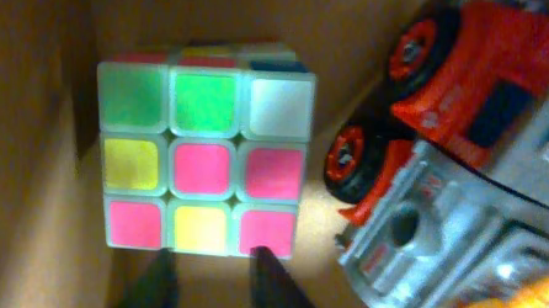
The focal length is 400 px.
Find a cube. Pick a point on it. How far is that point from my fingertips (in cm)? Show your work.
Where the fingertips would meet: at (214, 268), depth ≈ 9.5 cm
Cube: at (133, 152), depth ≈ 10.9 cm
Forward = object depth - fingertip depth = 10.9 - 9.5 = 1.4 cm
Right of the fingertips ≈ -2.2 cm
Down from the fingertips ≈ -2.7 cm
Straight-line distance = sqrt(forward^2 + right^2 + down^2) = sqrt(1.4^2 + (-2.2)^2 + (-2.7)^2) = 3.8 cm
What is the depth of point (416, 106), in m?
0.123
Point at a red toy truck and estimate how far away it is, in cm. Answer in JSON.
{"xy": [480, 57], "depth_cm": 11.0}
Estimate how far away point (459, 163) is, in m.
0.107
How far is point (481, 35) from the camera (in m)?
0.111
